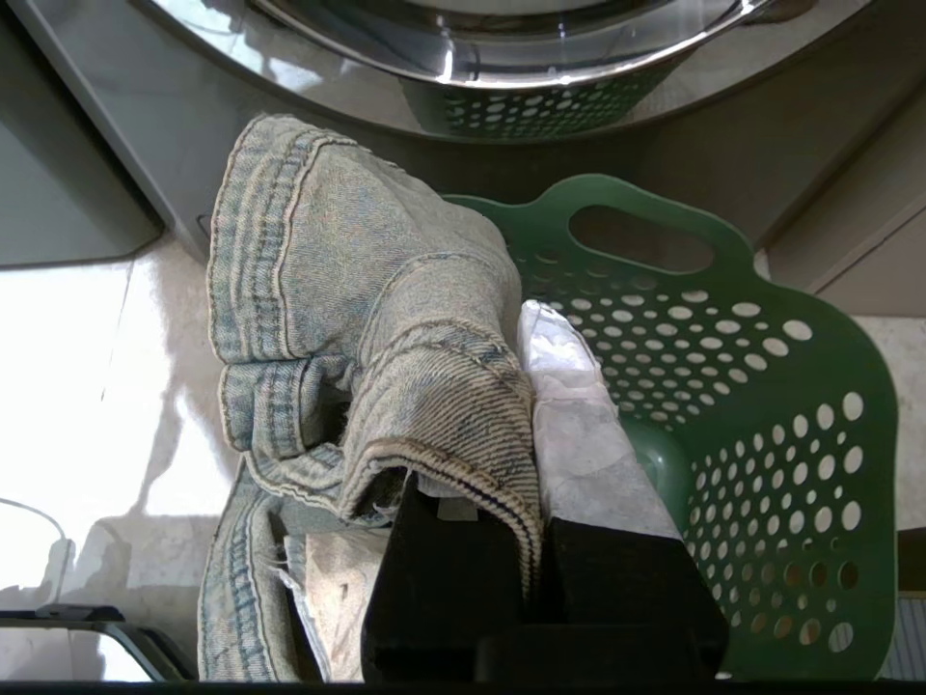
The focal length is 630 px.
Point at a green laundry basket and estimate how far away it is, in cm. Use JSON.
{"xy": [759, 404], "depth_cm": 53.2}
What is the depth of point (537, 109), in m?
0.44
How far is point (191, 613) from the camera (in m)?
0.62
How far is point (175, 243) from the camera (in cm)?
76.7
